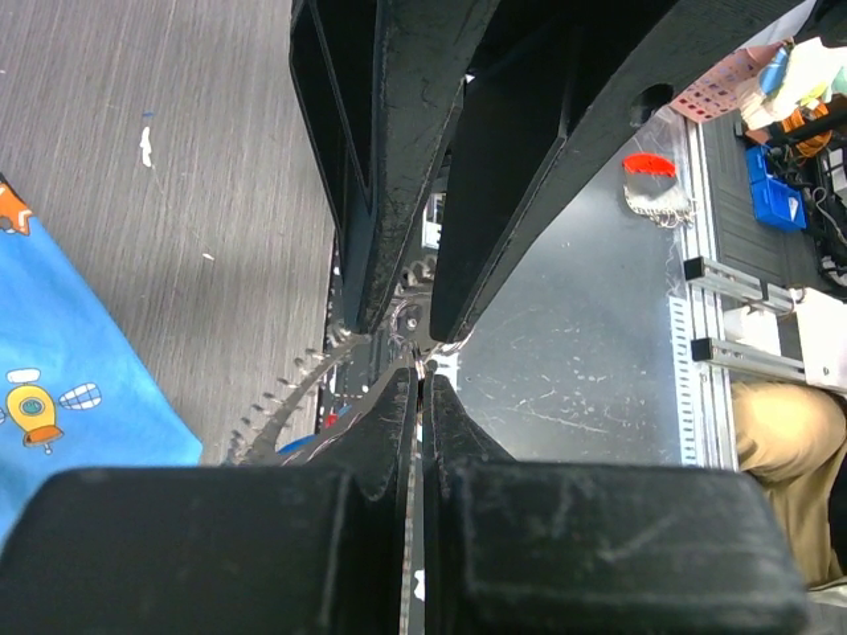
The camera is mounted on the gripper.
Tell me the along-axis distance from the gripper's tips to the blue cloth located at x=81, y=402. about 8.0cm
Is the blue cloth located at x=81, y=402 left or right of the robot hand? left
